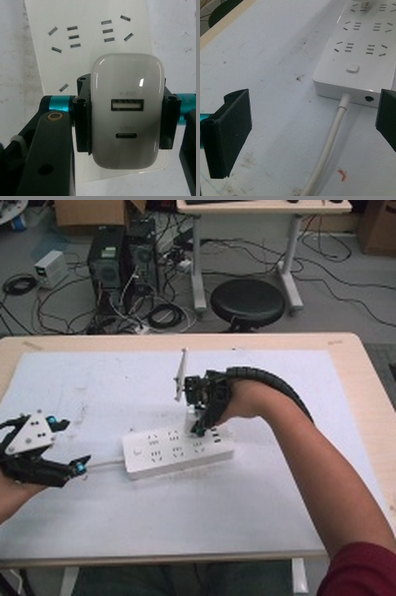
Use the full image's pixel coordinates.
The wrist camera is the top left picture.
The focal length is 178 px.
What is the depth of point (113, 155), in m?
0.094
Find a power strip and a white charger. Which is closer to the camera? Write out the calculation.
Power strip: at (90, 31), depth ≈ 13.0 cm
White charger: at (127, 117), depth ≈ 9.0 cm
Depths: 9.0 < 13.0
Closer: white charger
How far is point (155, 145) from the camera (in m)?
0.093
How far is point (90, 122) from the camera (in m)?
0.092
